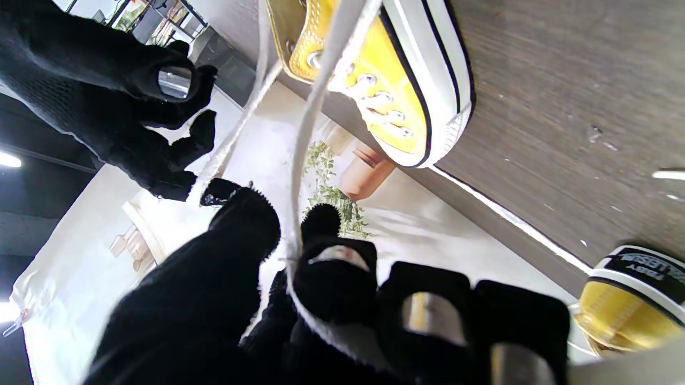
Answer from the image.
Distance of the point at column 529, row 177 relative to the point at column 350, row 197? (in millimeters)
I'd say 374 millimeters.

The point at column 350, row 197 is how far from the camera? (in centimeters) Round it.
Looks like 57 centimeters.

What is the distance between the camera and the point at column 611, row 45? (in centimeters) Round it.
Maybe 10 centimeters.

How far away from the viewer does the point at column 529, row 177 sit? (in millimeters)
209 millimeters from the camera.

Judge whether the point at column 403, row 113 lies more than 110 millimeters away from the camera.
yep

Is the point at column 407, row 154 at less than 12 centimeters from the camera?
nope

